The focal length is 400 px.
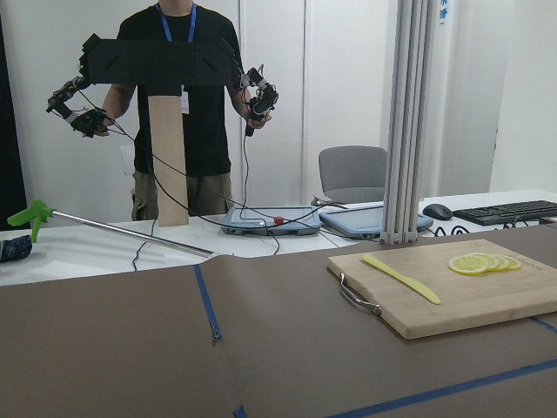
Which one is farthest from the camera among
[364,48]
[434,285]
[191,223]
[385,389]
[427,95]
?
[364,48]

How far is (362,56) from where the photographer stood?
2.62m

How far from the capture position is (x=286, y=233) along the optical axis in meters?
1.15

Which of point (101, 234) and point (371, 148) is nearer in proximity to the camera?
point (101, 234)

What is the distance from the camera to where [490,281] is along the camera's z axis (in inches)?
23.01

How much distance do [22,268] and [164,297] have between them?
55.6cm

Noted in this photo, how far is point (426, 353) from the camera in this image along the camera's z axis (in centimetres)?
44.8

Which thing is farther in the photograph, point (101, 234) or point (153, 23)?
point (153, 23)

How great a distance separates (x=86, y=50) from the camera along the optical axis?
109.0 cm

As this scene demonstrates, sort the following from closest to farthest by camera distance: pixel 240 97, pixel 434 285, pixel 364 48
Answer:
1. pixel 434 285
2. pixel 240 97
3. pixel 364 48

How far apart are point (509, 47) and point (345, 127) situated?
1.02 metres

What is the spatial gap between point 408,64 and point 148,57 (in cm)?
74.5

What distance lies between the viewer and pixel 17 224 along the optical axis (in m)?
1.12

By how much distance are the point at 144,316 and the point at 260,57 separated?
2.19m

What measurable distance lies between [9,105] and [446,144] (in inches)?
99.06

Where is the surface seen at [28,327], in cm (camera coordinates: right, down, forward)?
(-31.0, 14.4, 49.9)

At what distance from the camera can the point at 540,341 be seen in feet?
1.53

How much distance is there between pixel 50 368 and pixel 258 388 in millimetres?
221

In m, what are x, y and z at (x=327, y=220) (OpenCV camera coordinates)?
(0.148, 0.029, 1.231)

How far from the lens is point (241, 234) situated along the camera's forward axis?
1.16m

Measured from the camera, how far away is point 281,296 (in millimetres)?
579

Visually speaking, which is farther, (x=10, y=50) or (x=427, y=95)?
(x=10, y=50)

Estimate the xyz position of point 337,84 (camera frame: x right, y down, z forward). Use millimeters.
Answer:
(377, -822, 2616)
